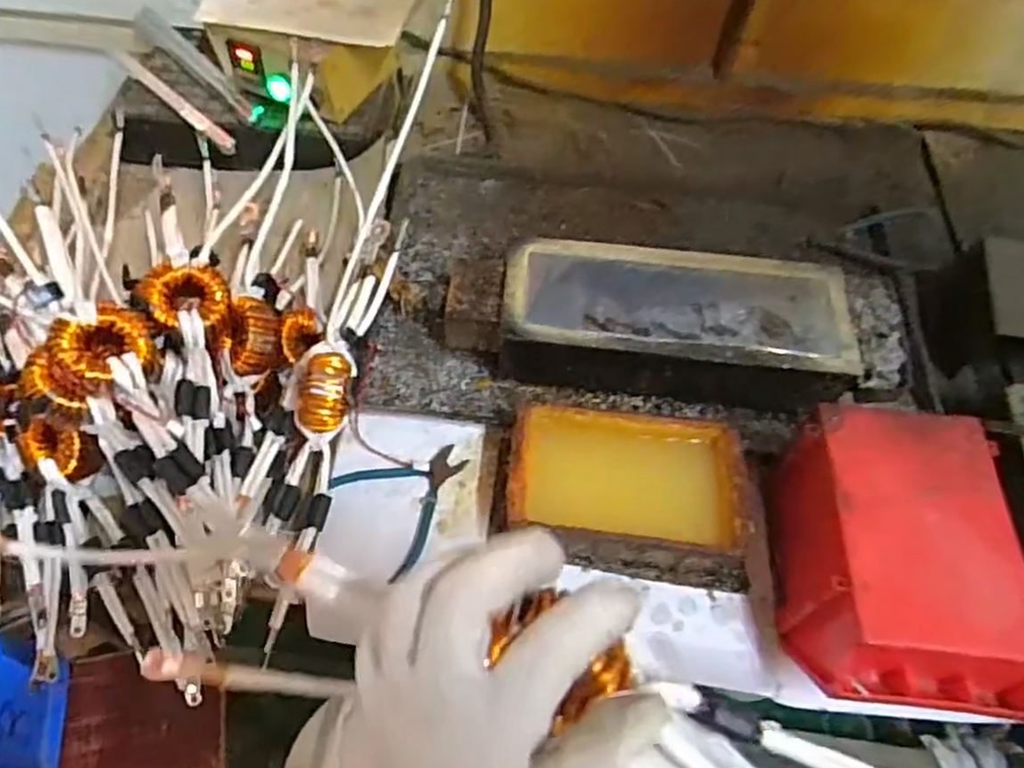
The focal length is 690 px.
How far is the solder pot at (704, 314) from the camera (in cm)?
71.0
